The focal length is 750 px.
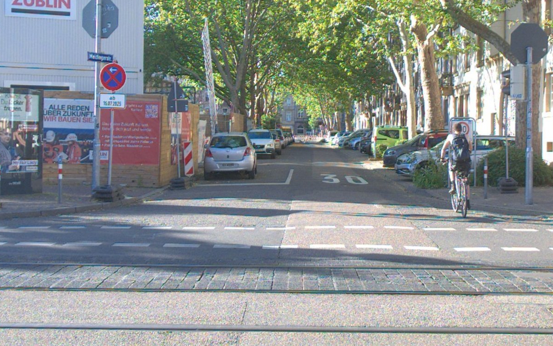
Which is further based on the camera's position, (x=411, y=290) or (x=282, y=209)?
(x=282, y=209)

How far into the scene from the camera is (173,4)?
191 ft

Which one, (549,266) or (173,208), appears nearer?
(549,266)

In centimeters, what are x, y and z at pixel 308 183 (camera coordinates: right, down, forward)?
(95, 29, 2242)

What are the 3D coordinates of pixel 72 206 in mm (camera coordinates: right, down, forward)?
(-4145, 637, 15429)

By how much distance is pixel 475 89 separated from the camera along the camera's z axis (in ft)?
149

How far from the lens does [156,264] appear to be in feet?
30.7

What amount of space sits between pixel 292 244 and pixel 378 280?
2846mm

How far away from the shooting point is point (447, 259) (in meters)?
9.87

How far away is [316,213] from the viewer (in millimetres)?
14871

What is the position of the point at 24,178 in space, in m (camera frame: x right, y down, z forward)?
(-5.82, 0.10, 17.56)

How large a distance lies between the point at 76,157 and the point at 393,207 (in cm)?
970

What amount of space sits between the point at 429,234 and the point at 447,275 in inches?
129

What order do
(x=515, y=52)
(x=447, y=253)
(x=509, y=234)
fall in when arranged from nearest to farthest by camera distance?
(x=447, y=253), (x=509, y=234), (x=515, y=52)

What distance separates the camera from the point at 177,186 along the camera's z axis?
2124 centimetres

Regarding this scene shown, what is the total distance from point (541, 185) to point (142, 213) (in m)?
10.9

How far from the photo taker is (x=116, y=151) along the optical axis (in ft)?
69.9

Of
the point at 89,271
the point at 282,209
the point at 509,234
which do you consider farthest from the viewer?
the point at 282,209

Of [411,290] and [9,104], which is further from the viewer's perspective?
[9,104]

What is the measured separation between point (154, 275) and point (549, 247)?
5657 mm

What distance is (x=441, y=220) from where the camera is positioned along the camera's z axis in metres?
14.0

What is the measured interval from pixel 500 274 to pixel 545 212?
299 inches

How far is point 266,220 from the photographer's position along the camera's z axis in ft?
45.4
